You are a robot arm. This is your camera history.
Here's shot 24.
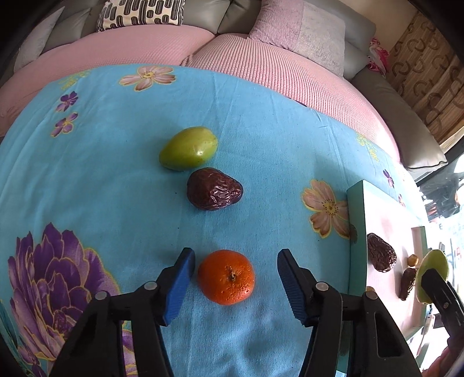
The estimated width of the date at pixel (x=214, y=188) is 4.1 cm.
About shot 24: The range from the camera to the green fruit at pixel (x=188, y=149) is 13.6 cm.
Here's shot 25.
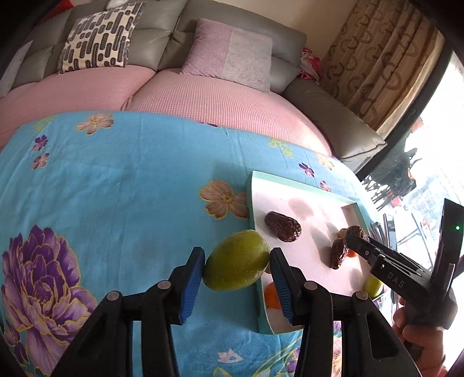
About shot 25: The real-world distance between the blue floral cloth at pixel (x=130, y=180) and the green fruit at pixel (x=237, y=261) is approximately 20.2 cm.
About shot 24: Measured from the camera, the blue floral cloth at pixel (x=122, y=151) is 14.2 cm away.
